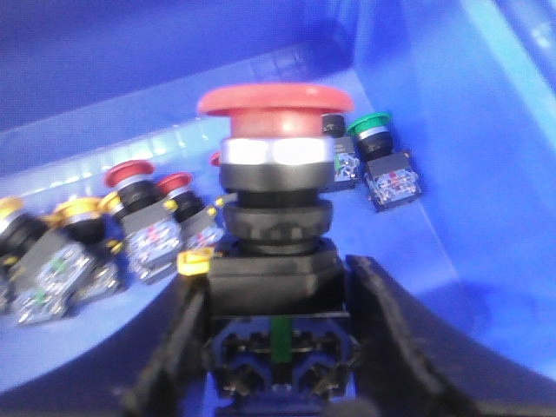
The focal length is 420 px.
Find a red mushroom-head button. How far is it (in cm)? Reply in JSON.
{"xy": [274, 99], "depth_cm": 8.8}
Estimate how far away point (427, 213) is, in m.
0.359
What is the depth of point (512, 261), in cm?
27.3
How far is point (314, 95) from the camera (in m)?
0.089
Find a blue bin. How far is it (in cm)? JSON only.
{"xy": [469, 174], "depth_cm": 28.5}
